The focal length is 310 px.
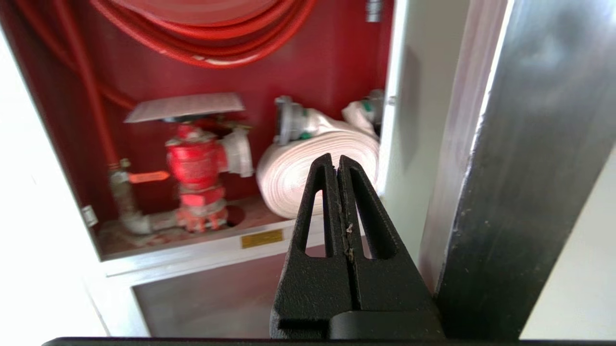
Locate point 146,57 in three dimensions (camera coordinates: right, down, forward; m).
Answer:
(-0.322, -0.228, 0.607)

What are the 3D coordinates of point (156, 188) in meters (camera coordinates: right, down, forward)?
(-0.350, 0.033, 0.706)

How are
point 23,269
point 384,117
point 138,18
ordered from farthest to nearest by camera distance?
point 23,269 → point 384,117 → point 138,18

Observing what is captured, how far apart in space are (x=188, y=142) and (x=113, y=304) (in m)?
0.374

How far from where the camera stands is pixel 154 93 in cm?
63.9

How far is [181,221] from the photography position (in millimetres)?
683

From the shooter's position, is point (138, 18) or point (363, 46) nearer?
point (138, 18)

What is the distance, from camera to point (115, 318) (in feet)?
2.138

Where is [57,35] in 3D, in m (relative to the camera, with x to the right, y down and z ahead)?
(-0.411, -0.225, 0.502)

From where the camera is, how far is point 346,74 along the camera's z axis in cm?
74.2

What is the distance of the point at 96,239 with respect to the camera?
0.638 metres

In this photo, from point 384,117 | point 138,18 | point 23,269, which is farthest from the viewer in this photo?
point 23,269

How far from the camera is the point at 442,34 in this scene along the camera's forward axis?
464 millimetres

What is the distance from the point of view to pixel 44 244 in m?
0.755

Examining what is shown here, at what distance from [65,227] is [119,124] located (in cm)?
21.4

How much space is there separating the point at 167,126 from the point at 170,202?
184mm

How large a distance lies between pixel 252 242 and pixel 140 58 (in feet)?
1.424

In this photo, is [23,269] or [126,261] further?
[23,269]

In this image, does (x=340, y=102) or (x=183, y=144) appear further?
(x=340, y=102)

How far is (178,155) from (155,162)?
13.3cm

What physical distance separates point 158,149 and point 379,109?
50.3 cm

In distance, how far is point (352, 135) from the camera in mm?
687

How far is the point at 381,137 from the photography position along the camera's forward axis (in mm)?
657
